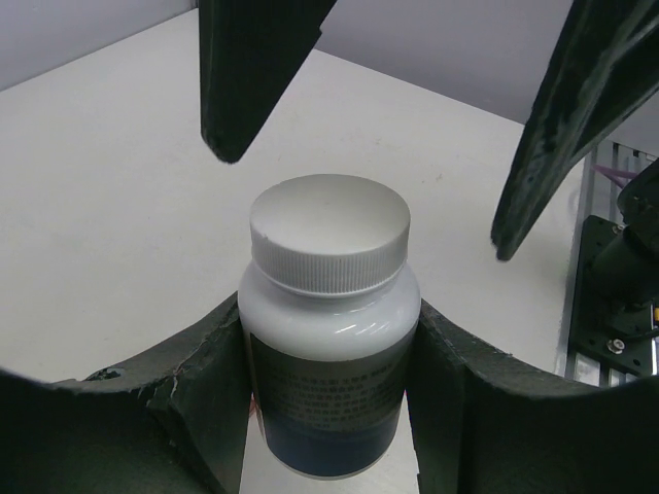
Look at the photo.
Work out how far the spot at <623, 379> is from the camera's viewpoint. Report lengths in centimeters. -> Approximately 35.4 centimeters.
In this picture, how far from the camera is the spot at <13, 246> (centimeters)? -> Approximately 36.3 centimeters.
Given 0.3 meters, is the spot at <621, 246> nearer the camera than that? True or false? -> False.
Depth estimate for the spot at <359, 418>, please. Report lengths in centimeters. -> Approximately 10.6 centimeters.
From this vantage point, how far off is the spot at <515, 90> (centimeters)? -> Approximately 61.8 centimeters.
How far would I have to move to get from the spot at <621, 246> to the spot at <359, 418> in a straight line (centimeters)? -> Approximately 38.1 centimeters.
